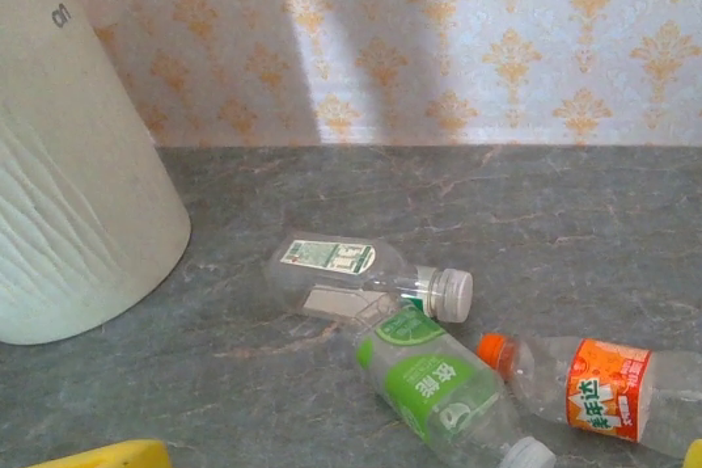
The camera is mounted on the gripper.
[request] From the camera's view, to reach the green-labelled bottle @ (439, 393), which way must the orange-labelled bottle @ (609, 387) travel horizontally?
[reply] left
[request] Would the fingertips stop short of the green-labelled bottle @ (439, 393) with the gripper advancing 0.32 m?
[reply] no
